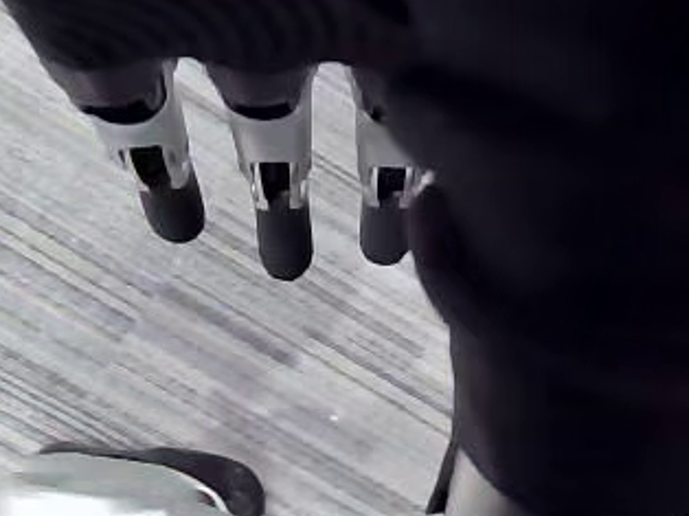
1. Estimate the true distance between point (483, 323) and point (268, 440). (in centimeters)
~54.2 cm
2. Is it point (483, 323) or point (367, 306) that's farther from the camera?
point (367, 306)
3. What distance separates point (268, 440) from the camera? (in centimeters)
~57.1 cm
4. What's the distance to point (71, 354) from the camera position? (in centimeters)
~56.3 cm
5. Under 30 cm from the camera, point (211, 449)? (yes/no)
no
6. Depth estimate for point (91, 446), please. (in centimeters)
~54.7 cm
7. how far is it point (336, 380) to point (71, 354)
(in centimeters)
~23.0 cm
8. Tell me the distance from the viewpoint to point (336, 380). (in centimeters)
~59.3 cm
